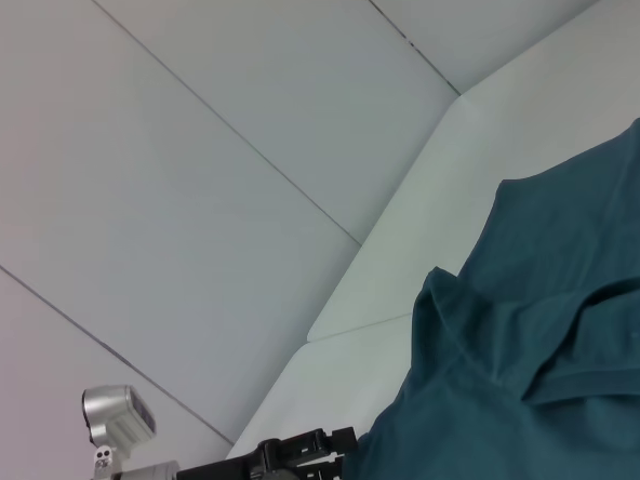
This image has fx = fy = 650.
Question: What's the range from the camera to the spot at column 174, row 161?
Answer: About 973 millimetres

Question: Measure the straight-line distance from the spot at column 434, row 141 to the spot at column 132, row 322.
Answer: About 601 millimetres

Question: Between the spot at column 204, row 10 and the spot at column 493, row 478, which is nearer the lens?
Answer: The spot at column 493, row 478

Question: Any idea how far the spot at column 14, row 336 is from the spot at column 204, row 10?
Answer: About 553 millimetres

